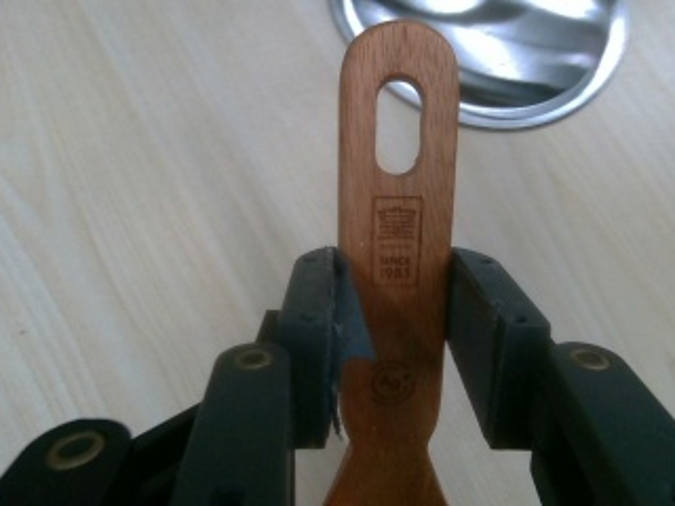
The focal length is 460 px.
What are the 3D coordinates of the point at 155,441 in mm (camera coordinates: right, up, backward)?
(-24, -25, -61)

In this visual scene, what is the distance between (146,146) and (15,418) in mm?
108

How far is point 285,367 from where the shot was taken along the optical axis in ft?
0.219

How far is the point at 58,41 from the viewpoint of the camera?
18.7 cm

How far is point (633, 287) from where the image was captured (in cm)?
19.4

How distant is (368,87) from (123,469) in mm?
74

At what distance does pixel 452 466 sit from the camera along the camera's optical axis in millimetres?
171

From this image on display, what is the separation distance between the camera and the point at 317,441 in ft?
0.240

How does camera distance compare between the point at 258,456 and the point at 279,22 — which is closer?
the point at 258,456

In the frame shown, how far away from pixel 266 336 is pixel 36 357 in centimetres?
13.1

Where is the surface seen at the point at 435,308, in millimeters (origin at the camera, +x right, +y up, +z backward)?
(20, -11, -93)

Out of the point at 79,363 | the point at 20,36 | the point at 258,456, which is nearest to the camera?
the point at 258,456

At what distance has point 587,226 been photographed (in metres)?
0.198

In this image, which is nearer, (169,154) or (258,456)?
(258,456)

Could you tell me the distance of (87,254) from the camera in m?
0.173

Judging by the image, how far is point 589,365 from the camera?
6.5cm

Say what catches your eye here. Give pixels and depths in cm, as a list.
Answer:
- wooden utensil (395, 211): 9.2 cm

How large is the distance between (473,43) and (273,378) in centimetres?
18.9
